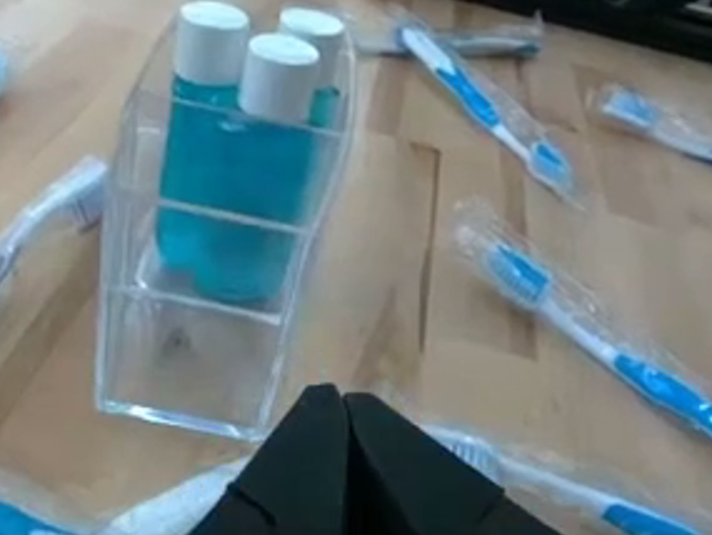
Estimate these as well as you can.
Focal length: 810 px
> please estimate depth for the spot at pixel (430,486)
Roughly 78 mm
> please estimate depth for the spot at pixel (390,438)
Roughly 91 mm
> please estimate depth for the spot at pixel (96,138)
Roughly 373 mm
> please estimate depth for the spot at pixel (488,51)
Roughly 553 mm
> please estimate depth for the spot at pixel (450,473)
Roughly 81 mm
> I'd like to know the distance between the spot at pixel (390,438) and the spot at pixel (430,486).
Roughly 13 mm
